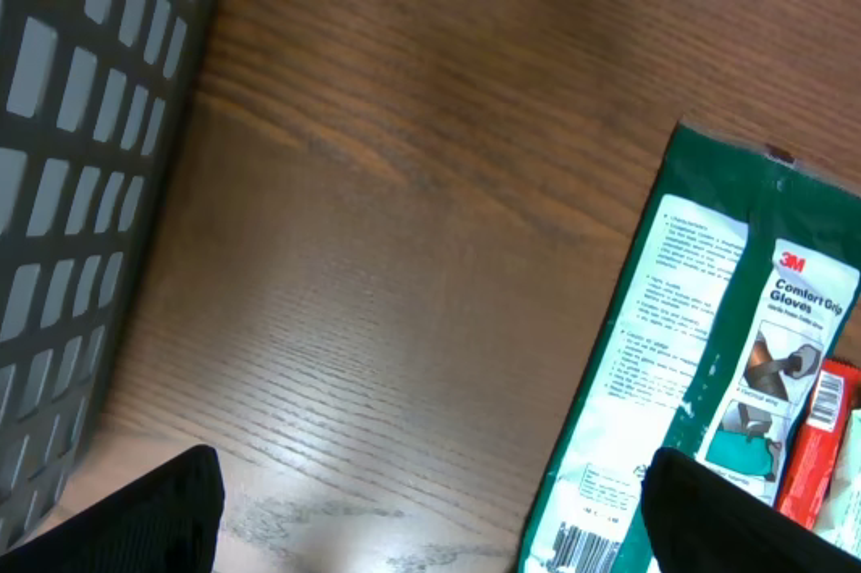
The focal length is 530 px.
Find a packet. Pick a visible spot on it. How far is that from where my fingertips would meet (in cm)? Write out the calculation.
Where the fingertips would meet: pixel (423, 476), depth ≈ 9.5 cm
Packet: pixel (742, 276), depth ≈ 29.0 cm
Forward = object depth - fingertip depth = 29.0 - 9.5 = 19.5 cm
Right of the fingertips ≈ 17.5 cm
Down from the fingertips ≈ -4.2 cm
Distance = √(forward² + right² + down²) = √(19.5² + 17.5² + (-4.2)²) = 26.5 cm
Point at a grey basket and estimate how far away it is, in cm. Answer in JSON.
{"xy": [49, 87], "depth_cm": 15.3}
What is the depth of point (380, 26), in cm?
28.3
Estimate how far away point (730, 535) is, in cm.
6.9
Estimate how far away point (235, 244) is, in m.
0.291
